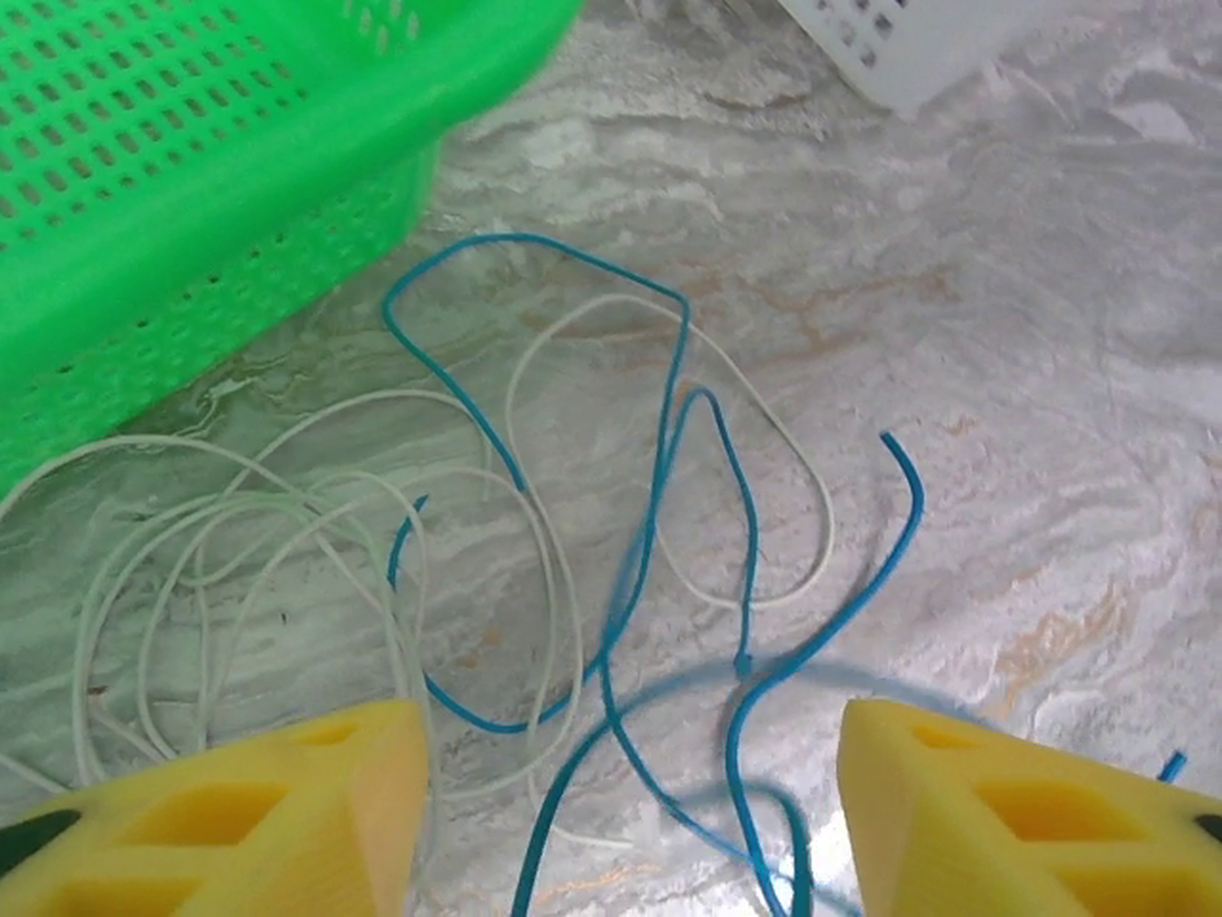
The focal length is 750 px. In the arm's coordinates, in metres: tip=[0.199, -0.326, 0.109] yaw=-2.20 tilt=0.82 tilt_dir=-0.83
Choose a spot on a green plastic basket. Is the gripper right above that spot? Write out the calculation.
Green plastic basket: pixel (210, 157)
Going straight down, the gripper lands at: (550, 736)
Gap right in the image ~ -0.060 m
Gap up in the image ~ 0.074 m
Image right, in the arm's axes = (cos(yaw), sin(yaw)) = (cos(-2.20), sin(-2.20)) = (-0.589, -0.808)
Image up, in the arm's axes = (-sin(yaw), cos(yaw)) = (0.808, -0.589)
Move = gap right * image right + gap up * image up = -0.060 * (-0.589, -0.808) + 0.074 * (0.808, -0.589) = (0.095, 0.005) m
Goal = tip + move = (0.199, -0.326) + (0.095, 0.005) = (0.294, -0.321) m
Length of the move = sqrt(0.095**2 + 0.005**2) = 0.095 m
Lined up (within 0.02 m)? 0.095 >= 0.02, so no
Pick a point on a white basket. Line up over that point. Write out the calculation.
White basket: pixel (898, 48)
Going straight down, the gripper lands at: (550, 736)
Gap right in the image ~ 0.093 m
Gap up in the image ~ 0.195 m
Image right, in the arm's axes = (cos(yaw), sin(yaw)) = (cos(-2.20), sin(-2.20)) = (-0.589, -0.808)
Image up, in the arm's axes = (-sin(yaw), cos(yaw)) = (0.808, -0.589)
Move = gap right * image right + gap up * image up = 0.093 * (-0.589, -0.808) + 0.195 * (0.808, -0.589) = (0.103, -0.190) m
Goal = tip + move = (0.199, -0.326) + (0.103, -0.190) = (0.302, -0.516) m
Length of the move = sqrt(0.103**2 + (-0.190)**2) = 0.216 m
Already lined up (within 0.02 m)? 0.216 >= 0.02, so no
